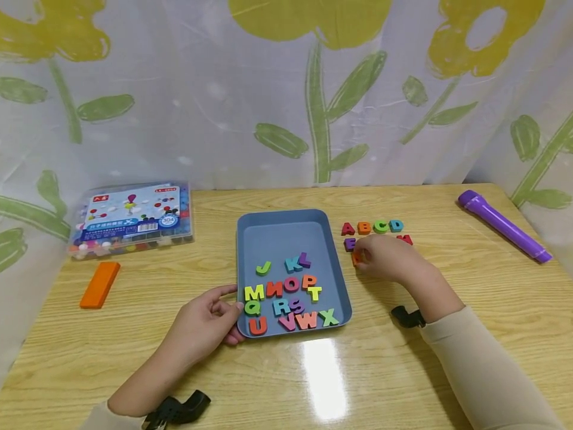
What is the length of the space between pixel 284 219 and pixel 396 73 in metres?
0.375

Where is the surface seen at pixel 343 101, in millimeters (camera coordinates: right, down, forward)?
(102, -225, 511)

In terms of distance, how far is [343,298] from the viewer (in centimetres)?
52.7

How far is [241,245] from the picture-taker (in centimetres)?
61.2

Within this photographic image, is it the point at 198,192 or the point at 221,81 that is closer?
the point at 221,81

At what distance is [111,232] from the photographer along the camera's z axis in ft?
1.919

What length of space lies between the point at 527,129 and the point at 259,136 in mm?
619

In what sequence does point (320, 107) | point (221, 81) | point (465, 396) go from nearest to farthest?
point (465, 396) → point (221, 81) → point (320, 107)

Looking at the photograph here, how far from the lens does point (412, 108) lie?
21.11 inches

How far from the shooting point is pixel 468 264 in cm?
57.5

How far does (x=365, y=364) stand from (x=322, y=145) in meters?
0.454

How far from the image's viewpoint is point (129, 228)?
1.939 feet

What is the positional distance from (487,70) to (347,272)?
481 mm

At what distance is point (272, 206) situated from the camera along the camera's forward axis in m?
0.688

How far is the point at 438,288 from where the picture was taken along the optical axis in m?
0.415

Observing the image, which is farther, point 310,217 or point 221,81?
point 310,217

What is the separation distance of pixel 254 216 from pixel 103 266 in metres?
0.290

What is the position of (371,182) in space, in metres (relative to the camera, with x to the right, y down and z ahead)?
(0.218, -0.092, 0.723)

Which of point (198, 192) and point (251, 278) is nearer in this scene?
point (251, 278)

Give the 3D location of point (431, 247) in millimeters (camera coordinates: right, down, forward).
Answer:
(316, 77, 600)

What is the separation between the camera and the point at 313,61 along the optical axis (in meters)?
0.430

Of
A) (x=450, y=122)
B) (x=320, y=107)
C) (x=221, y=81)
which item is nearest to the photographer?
(x=221, y=81)

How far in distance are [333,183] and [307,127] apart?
224mm
